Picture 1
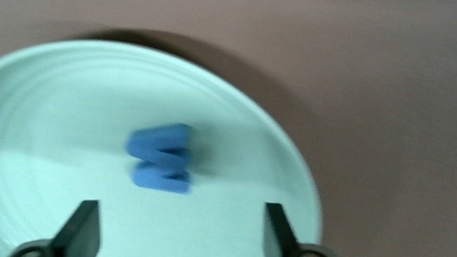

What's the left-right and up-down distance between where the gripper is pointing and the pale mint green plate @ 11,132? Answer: 90 mm to the left, then 37 mm up
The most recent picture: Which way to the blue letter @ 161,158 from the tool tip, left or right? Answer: Left
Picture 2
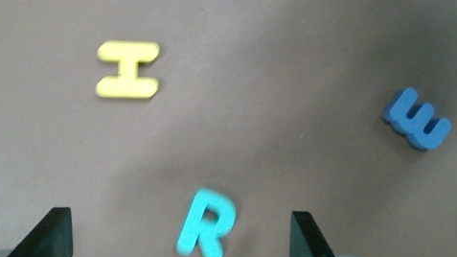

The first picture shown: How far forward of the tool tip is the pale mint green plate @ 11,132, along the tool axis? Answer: 31 mm
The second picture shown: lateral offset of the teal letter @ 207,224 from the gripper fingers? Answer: 11 mm to the right
